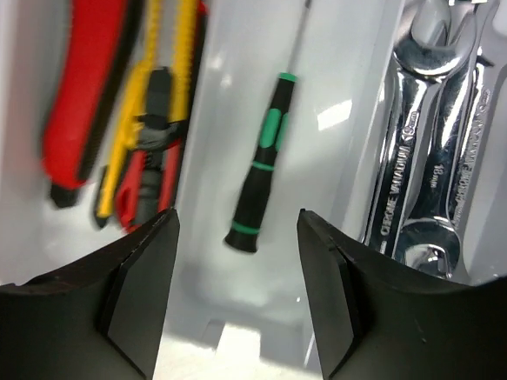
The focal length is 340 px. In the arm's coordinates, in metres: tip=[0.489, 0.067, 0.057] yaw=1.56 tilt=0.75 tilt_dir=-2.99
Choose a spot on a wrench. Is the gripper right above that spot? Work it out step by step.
Wrench: pixel (423, 64)
Spot straight below the gripper: (246, 201)
Error right in the image ≈ 0.088 m
Error up in the image ≈ 0.070 m
Image right, in the arm's axes = (cos(yaw), sin(yaw)) = (cos(1.56), sin(1.56)) = (0.011, 1.000)
Image up, in the arm's axes = (-sin(yaw), cos(yaw)) = (-1.000, 0.011)
Move = error right × image right + error up × image up = 0.088 × (0.011, 1.000) + 0.070 × (-1.000, 0.011) = (-0.069, 0.089) m
Goal = tip + move = (0.489, 0.067) + (-0.069, 0.089) = (0.420, 0.156) m
Distance to move = √((-0.069)² + 0.089²) = 0.113 m
Lined up (within 0.02 m)? 0.113 ≥ 0.02, so no
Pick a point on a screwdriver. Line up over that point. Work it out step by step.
Screwdriver: pixel (242, 236)
Spot straight below the gripper: (246, 201)
Error right in the image ≈ -0.002 m
Error up in the image ≈ -0.019 m
Image right, in the arm's axes = (cos(yaw), sin(yaw)) = (cos(1.56), sin(1.56)) = (0.011, 1.000)
Image up, in the arm's axes = (-sin(yaw), cos(yaw)) = (-1.000, 0.011)
Move = error right × image right + error up × image up = -0.002 × (0.011, 1.000) + (-0.019) × (-1.000, 0.011) = (0.019, -0.002) m
Goal = tip + move = (0.489, 0.067) + (0.019, -0.002) = (0.508, 0.065) m
Distance to move = √(0.019² + (-0.002)²) = 0.019 m
Lined up before moving (within 0.02 m)? 0.019 < 0.02, so yes
